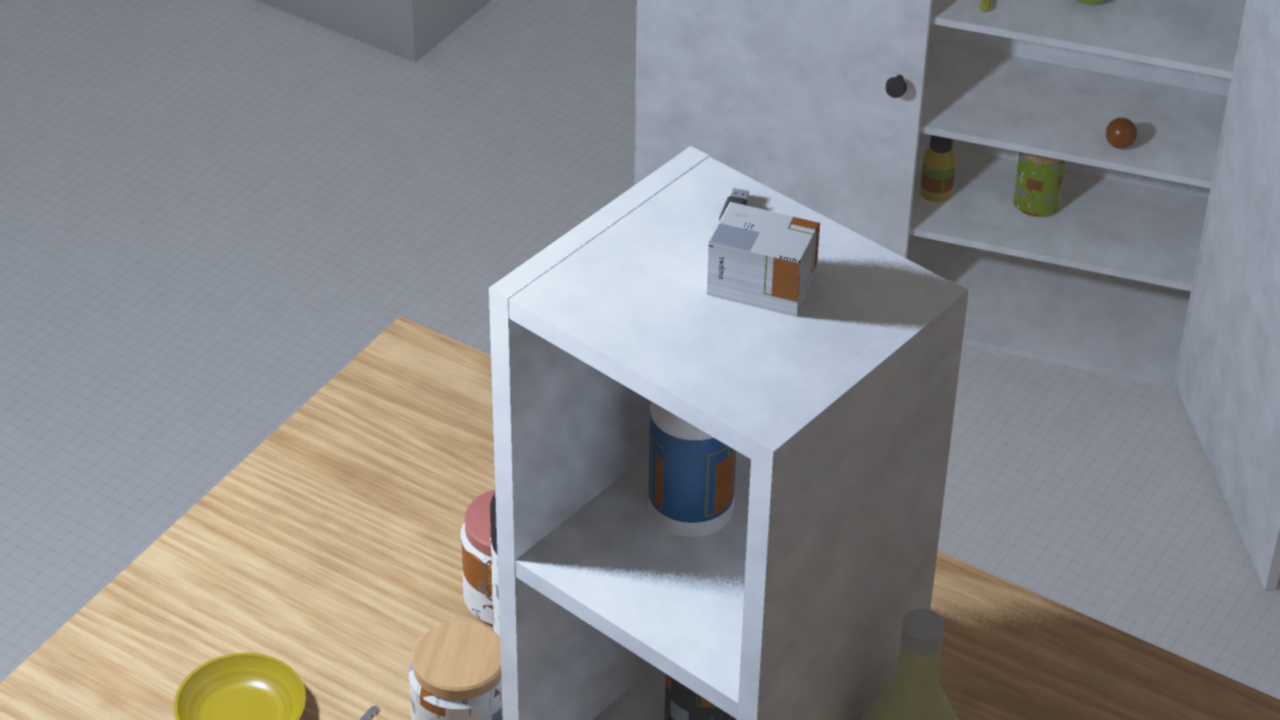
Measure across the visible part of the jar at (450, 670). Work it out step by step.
Real size ≈ 7.3 cm
Edges: (409, 670), (500, 670)
Size in pixels = 500 − 409 = 91 px
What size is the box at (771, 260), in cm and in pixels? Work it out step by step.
Real size ≈ 7.7 cm
Edges: (708, 246), (816, 271)
Size in pixels = √((816 − 708)² + (271 − 246)²) = 111 px
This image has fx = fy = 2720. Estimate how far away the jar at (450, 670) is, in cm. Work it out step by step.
Distance from the camera = focal length × real size / size in pixels = 2720 × 7.3 / 91 = 218.2 cm
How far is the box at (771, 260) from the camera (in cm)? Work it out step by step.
Distance from the camera = focal length × real size / size in pixels = 2720 × 7.7 / 111 = 188.7 cm
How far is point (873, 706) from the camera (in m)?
2.007
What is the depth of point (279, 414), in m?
3.548
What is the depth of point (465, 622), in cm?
220.1
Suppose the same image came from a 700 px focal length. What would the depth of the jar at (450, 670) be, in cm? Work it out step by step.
Distance from the camera = focal length × real size / size in pixels = 700 × 7.3 / 91 = 56.2 cm
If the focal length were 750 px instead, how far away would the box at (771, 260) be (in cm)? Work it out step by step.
Distance from the camera = focal length × real size / size in pixels = 750 × 7.7 / 111 = 52.0 cm
